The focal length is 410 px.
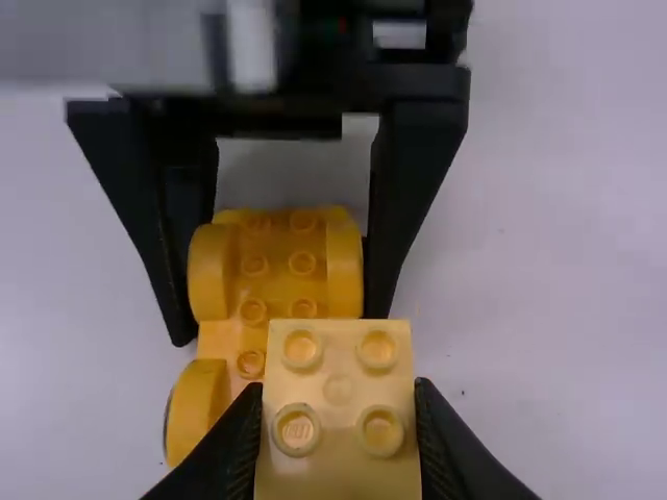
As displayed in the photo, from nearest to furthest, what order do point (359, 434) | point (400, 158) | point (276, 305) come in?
point (359, 434) → point (400, 158) → point (276, 305)

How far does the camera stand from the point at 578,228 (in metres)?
0.17

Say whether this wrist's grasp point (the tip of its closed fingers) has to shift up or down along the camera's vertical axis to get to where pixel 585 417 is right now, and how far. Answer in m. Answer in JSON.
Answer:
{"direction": "down", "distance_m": 0.020}

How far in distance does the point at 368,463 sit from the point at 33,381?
0.13 m

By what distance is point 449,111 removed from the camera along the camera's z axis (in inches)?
3.75

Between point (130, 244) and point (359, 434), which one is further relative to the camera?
point (130, 244)

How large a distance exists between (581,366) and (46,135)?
0.25 m

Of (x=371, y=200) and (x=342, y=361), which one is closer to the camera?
(x=342, y=361)

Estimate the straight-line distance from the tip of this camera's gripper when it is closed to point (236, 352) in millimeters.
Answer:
40

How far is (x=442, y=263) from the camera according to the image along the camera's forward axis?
162mm

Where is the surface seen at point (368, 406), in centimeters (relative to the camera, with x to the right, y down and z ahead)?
(0.7, 3.1, 8.4)

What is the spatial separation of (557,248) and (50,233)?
20.8 cm

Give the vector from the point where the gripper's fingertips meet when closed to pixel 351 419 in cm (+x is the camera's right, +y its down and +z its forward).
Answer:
(0.3, -0.1, -1.1)

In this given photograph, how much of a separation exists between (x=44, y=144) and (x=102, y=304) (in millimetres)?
90

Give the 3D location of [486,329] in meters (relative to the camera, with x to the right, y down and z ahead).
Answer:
(0.056, 0.028, 0.151)

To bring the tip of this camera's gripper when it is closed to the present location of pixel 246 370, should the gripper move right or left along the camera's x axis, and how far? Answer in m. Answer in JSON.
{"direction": "left", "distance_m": 0.027}

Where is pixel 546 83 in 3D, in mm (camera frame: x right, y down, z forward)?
(107, -86, 204)

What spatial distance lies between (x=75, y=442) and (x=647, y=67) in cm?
30.4

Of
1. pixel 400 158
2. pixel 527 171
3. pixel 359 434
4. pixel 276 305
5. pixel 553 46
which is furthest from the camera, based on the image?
pixel 553 46

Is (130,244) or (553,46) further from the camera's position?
(553,46)

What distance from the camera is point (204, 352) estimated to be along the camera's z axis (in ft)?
0.40

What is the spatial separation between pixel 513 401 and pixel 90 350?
0.15 metres

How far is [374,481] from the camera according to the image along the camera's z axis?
0.259ft

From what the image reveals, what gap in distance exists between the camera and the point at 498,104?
0.20m

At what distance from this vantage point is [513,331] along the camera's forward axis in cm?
15.0

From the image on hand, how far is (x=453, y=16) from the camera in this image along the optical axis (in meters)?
0.10

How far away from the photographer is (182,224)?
12.5 cm
